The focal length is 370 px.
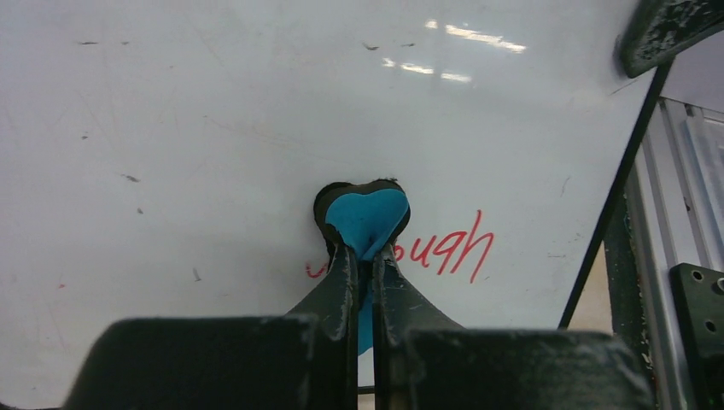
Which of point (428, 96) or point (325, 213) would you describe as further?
point (428, 96)

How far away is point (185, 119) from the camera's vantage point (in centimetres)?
14.0

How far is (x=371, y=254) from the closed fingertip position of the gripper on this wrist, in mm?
23

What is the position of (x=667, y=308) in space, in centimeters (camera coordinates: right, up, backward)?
(23.2, -8.0, -28.2)

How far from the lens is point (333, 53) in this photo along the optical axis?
139 millimetres

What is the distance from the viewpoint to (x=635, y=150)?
0.17 metres

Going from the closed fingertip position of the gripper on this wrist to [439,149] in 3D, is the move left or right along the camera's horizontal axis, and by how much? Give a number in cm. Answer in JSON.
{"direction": "right", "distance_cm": 3.1}

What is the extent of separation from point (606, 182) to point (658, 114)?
0.31 m

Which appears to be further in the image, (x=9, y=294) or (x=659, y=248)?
(x=659, y=248)

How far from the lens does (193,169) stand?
14.8 centimetres

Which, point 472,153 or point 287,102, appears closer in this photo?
point 287,102

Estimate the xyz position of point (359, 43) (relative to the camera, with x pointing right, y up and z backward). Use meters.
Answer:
(-0.003, 0.061, -0.139)

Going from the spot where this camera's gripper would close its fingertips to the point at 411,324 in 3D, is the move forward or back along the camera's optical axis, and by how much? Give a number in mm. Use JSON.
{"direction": "back", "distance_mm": 76}

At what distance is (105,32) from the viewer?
0.408ft

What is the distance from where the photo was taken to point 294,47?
136 mm

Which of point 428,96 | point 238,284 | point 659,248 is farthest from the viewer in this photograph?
point 659,248

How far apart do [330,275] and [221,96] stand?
8.2 cm

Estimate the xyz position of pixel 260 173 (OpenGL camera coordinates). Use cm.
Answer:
(-4.5, 1.3, -15.3)

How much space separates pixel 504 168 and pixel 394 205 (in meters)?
0.07

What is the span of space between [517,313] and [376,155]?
13.1 centimetres

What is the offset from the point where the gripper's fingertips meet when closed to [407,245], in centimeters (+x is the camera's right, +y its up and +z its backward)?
(1.9, 0.0, -3.0)

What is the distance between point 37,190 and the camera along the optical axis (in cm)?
14.1

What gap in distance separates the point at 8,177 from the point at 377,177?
14.2cm

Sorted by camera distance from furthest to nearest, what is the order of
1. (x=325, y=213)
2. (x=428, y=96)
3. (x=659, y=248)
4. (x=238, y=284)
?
(x=659, y=248) > (x=238, y=284) > (x=428, y=96) > (x=325, y=213)

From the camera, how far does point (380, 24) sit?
0.14 m

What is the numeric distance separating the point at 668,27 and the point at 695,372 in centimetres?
25.0

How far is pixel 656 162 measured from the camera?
0.36 metres
